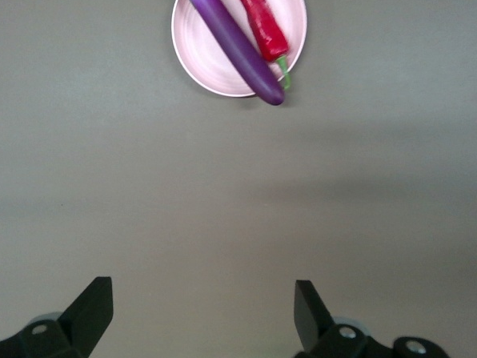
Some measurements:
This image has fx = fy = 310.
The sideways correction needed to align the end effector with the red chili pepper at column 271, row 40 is 7.9 centimeters right.
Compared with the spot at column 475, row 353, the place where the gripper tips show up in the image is higher.
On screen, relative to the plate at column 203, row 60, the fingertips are lower.
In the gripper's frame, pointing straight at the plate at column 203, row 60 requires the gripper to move up.
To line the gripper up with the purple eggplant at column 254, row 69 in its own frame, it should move 5.3 centimeters right and 19.5 centimeters up.
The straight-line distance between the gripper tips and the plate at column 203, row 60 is 40.5 centimeters.
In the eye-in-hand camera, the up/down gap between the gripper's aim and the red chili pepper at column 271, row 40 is 23.7 centimeters up.
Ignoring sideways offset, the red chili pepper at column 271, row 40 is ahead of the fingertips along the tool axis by 30.0 centimeters.
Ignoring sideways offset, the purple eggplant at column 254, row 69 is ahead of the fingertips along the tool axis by 29.4 centimeters.
